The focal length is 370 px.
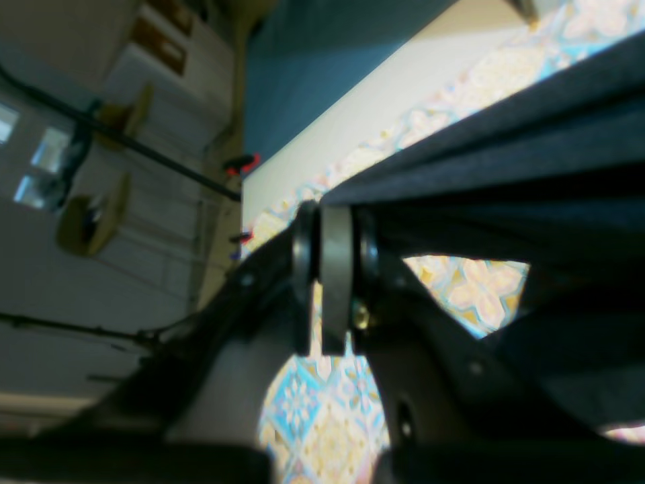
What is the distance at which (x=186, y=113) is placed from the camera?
2.854 m

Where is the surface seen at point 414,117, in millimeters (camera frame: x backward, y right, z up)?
(-583, 148, 200)

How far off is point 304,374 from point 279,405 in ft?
0.222

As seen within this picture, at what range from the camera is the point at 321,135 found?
76.1 centimetres

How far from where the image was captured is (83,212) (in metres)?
2.226

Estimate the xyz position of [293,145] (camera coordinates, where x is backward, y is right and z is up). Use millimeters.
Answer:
(-833, -66, 219)

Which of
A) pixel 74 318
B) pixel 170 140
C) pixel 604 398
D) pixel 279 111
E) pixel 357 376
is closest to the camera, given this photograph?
pixel 604 398

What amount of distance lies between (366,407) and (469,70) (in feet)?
1.634

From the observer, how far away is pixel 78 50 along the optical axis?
8.328 ft

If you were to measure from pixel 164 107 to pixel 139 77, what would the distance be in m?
0.264

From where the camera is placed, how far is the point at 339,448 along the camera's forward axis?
1.519 ft

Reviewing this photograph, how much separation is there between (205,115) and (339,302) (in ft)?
10.372

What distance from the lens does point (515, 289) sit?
38.4 centimetres

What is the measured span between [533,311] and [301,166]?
54.1 centimetres

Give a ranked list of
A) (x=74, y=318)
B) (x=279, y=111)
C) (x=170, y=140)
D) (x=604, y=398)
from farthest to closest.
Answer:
(x=170, y=140) > (x=74, y=318) > (x=279, y=111) > (x=604, y=398)

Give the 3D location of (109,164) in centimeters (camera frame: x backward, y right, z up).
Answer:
(-237.3, -136.1, 49.7)

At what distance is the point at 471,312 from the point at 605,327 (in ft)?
0.416

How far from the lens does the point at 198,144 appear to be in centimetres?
285.4

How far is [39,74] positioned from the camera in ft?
7.814

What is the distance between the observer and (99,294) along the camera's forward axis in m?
2.162

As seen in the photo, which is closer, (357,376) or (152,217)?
(357,376)

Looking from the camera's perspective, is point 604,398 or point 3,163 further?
point 3,163

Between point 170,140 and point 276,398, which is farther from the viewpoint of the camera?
point 170,140
